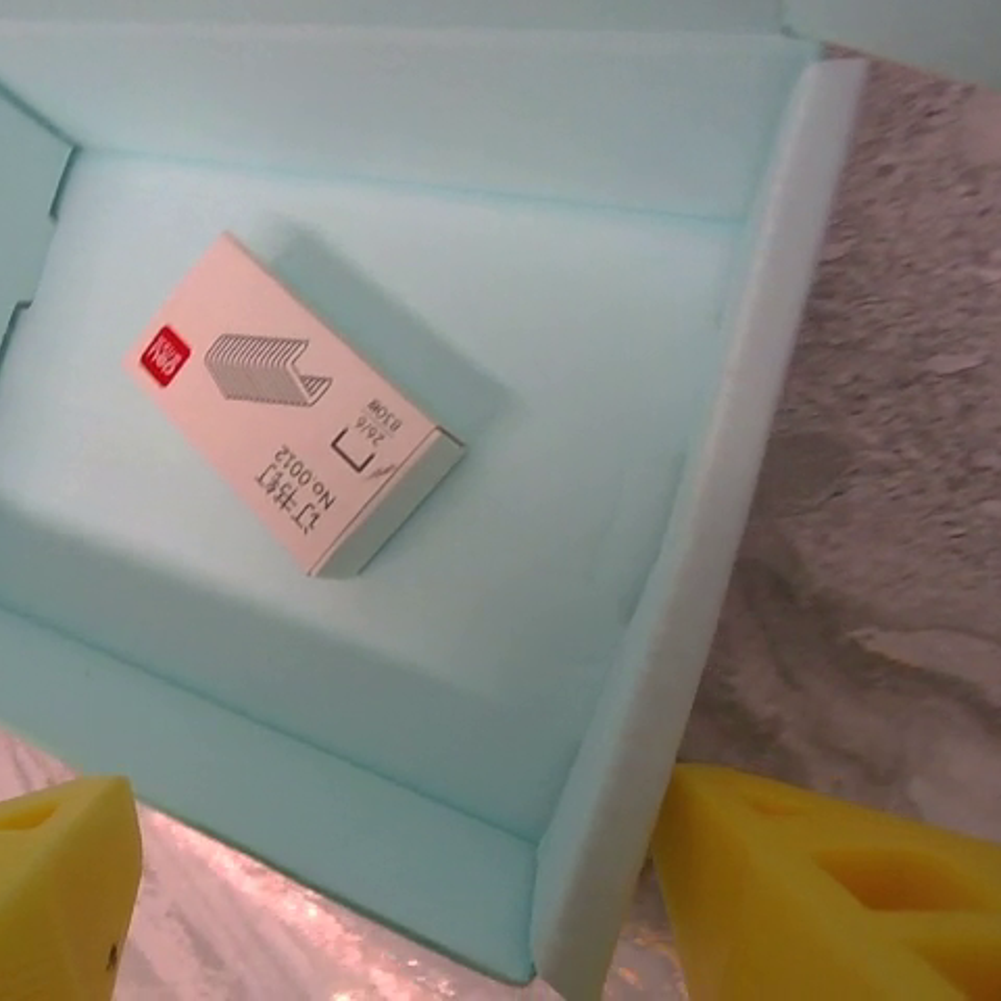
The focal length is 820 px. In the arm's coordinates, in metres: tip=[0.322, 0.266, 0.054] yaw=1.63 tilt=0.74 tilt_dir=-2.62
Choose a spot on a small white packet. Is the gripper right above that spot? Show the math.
Small white packet: at (309, 407)
Where the gripper would land: (487, 771)
Gap right in the picture ~ -0.021 m
Gap up in the picture ~ 0.056 m
Picture right, in the arm's axes = (cos(yaw), sin(yaw)) = (cos(1.63), sin(1.63)) = (-0.059, 0.998)
Picture up, in the arm's axes = (-sin(yaw), cos(yaw)) = (-0.998, -0.059)
Move = gap right * picture right + gap up * picture up = -0.021 * (-0.059, 0.998) + 0.056 * (-0.998, -0.059) = (-0.055, -0.024) m
Goal = tip + move = (0.322, 0.266) + (-0.055, -0.024) = (0.267, 0.242) m
Length of the move = sqrt((-0.055)**2 + (-0.024)**2) = 0.060 m
Lined up (within 0.02 m)? 0.060 >= 0.02, so no
